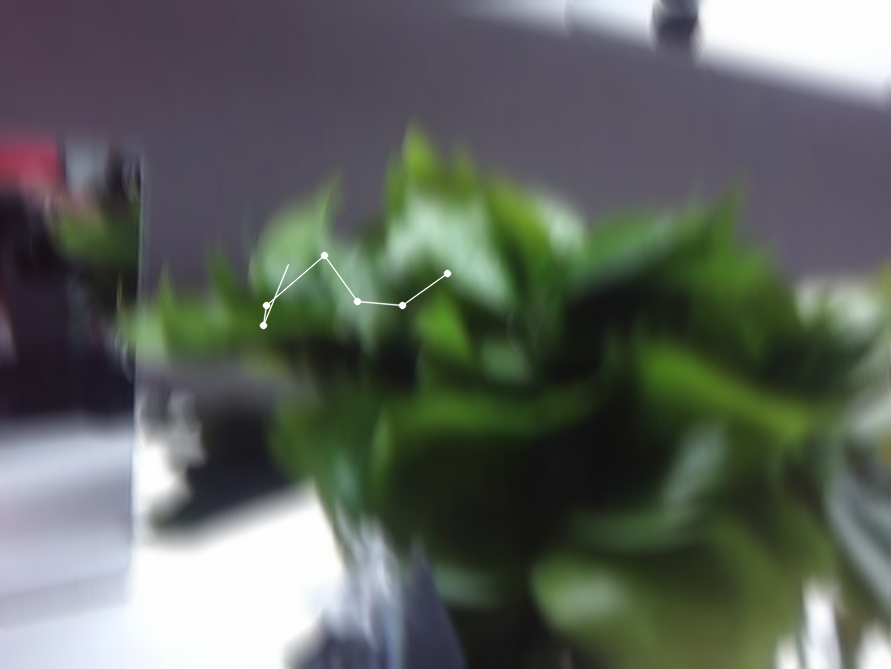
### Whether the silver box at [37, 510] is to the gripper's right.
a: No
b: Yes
a: No

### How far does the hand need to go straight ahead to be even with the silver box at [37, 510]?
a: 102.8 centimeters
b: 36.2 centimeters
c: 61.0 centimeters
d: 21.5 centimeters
d: 21.5 centimeters

